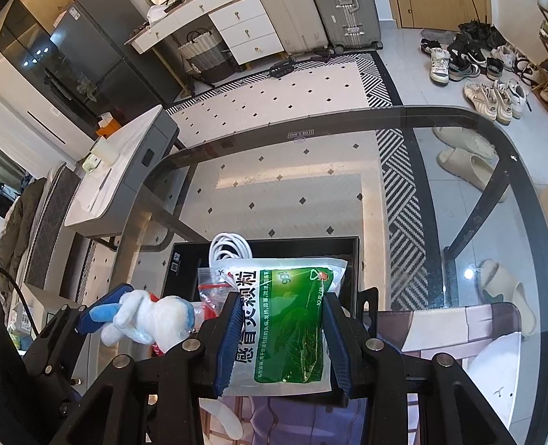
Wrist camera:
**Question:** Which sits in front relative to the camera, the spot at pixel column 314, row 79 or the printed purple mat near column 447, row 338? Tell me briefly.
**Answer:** The printed purple mat near column 447, row 338 is nearer.

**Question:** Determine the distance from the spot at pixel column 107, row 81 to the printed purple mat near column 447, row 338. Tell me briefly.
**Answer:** About 244.1 cm apart.

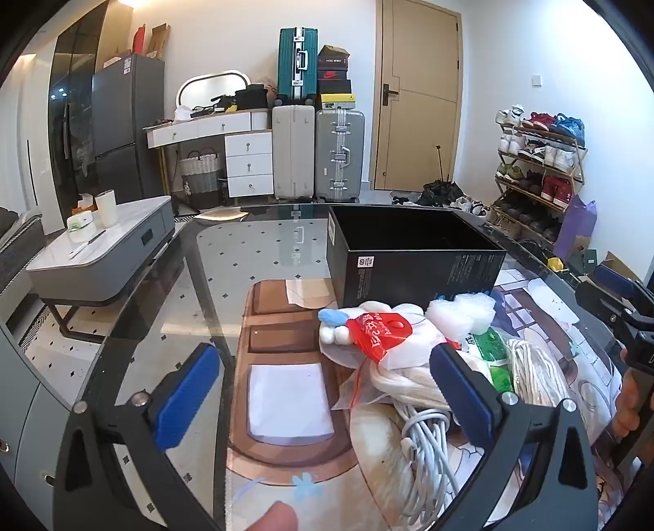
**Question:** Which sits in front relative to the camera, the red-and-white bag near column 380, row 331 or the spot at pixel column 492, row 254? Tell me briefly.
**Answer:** The red-and-white bag near column 380, row 331 is nearer.

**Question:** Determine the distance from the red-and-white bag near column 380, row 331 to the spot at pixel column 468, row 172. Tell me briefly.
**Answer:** About 254.8 cm apart.

